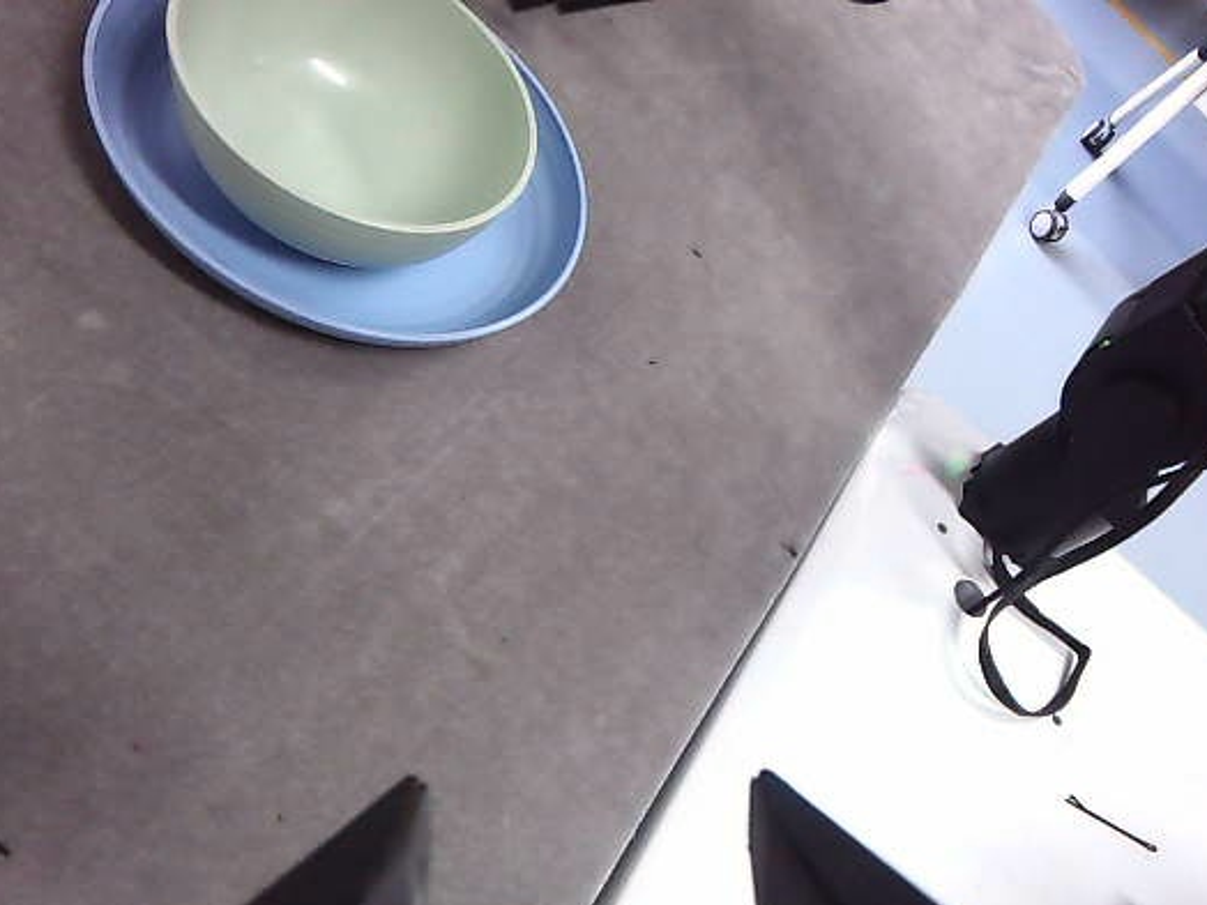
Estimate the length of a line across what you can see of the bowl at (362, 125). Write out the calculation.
Real size: about 13.1 cm
Edges: (187, 133), (535, 133)
Apparent size = 535 - 187 = 348 px
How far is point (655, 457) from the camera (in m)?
0.457
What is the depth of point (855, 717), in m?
0.446
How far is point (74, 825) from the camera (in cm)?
29.7
